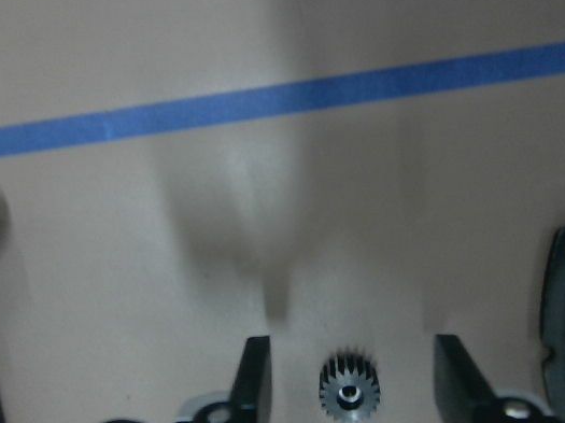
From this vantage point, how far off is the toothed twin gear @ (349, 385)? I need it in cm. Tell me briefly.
The camera is 17.6 centimeters from the toothed twin gear @ (349, 385).

